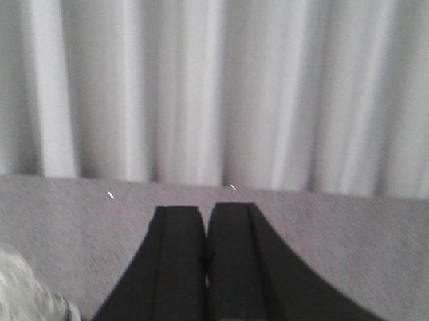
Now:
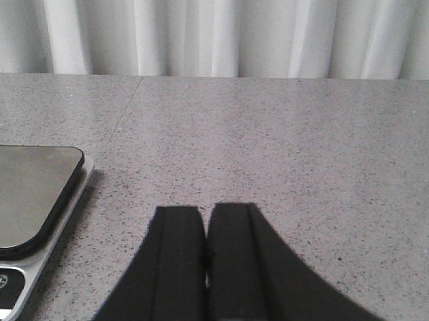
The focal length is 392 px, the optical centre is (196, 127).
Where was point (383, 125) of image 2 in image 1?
[360, 256]
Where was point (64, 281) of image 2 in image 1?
out of view
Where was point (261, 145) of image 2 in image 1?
hidden
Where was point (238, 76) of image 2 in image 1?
[223, 185]
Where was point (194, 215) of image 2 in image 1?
on the gripper
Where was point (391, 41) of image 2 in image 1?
[367, 159]
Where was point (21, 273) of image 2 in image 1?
out of view
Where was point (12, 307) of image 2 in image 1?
out of view
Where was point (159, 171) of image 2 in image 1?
hidden
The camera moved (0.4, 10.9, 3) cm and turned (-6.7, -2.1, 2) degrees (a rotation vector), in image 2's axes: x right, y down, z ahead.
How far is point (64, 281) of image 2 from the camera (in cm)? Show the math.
Same point in image 1: out of view, so can't triangulate
Depth ≈ 30.3 cm
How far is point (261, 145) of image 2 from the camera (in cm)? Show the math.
Same point in image 1: hidden, so can't triangulate
Depth ≈ 48.3 cm
